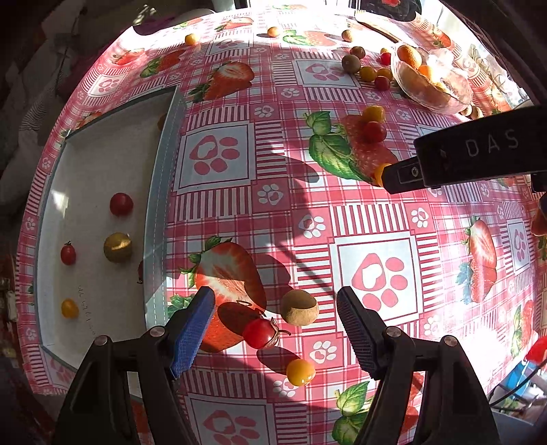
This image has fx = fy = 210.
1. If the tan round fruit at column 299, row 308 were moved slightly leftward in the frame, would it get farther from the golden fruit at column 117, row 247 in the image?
no
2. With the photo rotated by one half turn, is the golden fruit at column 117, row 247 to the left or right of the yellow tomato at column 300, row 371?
right
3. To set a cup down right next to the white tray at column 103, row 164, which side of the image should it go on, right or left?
left
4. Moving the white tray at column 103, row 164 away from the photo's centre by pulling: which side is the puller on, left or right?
left
